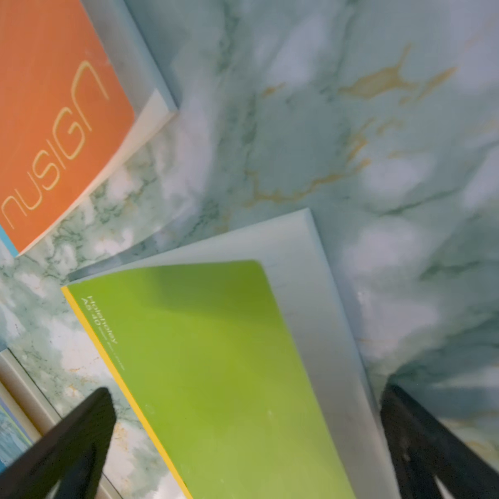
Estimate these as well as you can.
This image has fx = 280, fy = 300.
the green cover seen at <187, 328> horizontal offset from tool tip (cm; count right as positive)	-2.2
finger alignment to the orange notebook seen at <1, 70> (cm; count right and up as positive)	[-9.2, +9.6]
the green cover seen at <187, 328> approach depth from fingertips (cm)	3.2
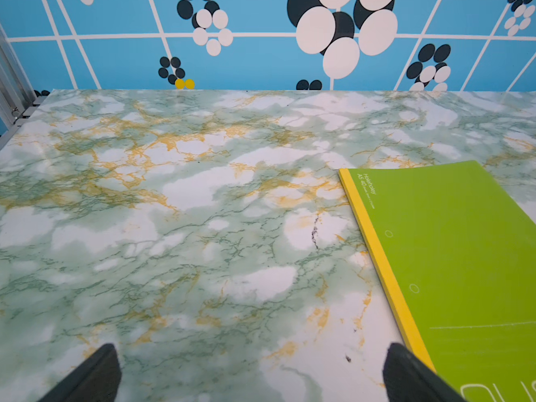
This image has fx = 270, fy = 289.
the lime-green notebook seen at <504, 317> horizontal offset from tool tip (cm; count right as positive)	+18.4
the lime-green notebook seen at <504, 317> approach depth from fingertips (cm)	7.6
